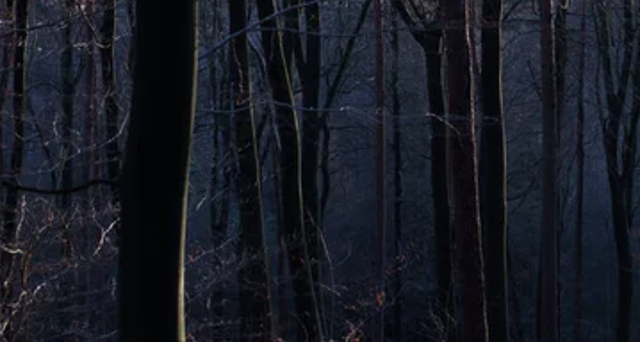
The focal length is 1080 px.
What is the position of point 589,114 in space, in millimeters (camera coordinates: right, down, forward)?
(10246, -2138, 41041)

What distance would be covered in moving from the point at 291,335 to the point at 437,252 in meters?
4.98

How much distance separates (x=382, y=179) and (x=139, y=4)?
1669cm

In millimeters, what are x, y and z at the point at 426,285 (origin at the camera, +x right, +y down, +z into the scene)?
(3201, 3439, 32419)

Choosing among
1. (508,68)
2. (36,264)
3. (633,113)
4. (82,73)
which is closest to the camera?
(36,264)

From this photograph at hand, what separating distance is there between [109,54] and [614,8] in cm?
1189

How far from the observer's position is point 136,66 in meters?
7.58

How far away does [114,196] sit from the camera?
16.6 metres

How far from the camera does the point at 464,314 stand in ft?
39.7

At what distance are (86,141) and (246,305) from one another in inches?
186

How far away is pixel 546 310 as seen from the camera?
59.1 feet

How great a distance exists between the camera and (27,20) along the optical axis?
1959 centimetres

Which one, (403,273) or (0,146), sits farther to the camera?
(403,273)

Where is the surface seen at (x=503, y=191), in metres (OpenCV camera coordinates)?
(2.74, 0.31, 16.14)

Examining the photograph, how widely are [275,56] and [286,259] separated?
14.6 feet

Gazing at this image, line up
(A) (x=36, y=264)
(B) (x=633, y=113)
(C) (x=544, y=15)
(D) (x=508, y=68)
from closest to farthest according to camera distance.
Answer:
1. (A) (x=36, y=264)
2. (C) (x=544, y=15)
3. (B) (x=633, y=113)
4. (D) (x=508, y=68)

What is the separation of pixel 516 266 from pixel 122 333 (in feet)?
88.5

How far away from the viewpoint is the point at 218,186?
23755 millimetres

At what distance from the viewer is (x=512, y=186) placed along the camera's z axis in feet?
114

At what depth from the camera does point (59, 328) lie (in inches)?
591

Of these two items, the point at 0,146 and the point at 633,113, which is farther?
the point at 633,113

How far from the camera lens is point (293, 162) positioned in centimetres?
1891

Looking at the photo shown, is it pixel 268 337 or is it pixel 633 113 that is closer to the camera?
pixel 268 337
